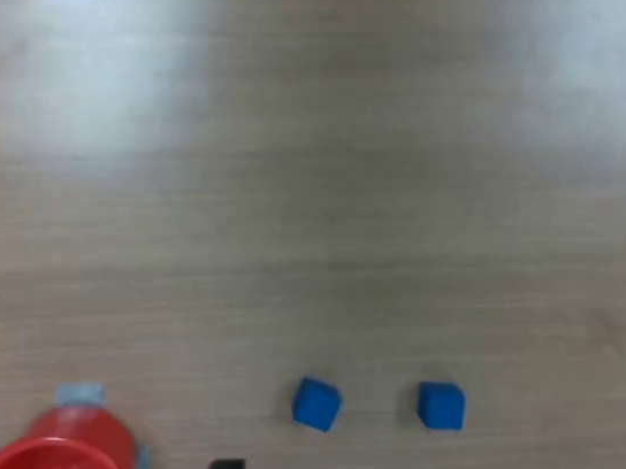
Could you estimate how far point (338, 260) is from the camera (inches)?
~19.4 inches
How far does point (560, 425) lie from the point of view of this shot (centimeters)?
~53.1 centimeters
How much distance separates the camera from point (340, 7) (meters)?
~0.470 meters
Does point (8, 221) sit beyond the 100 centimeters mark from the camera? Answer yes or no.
no
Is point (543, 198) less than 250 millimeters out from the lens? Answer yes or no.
no
